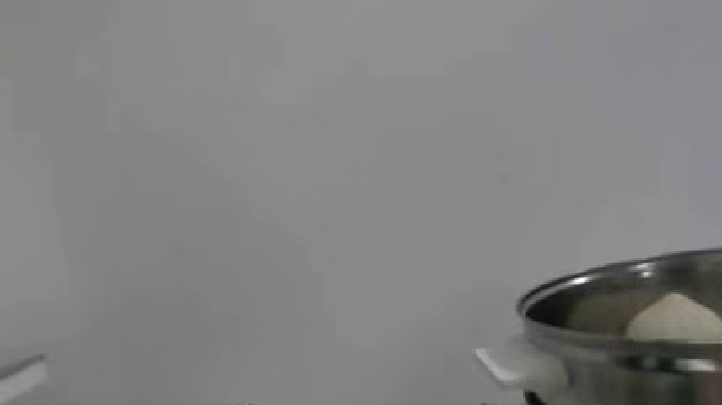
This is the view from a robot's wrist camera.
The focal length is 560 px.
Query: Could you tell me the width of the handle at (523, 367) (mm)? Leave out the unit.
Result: 42
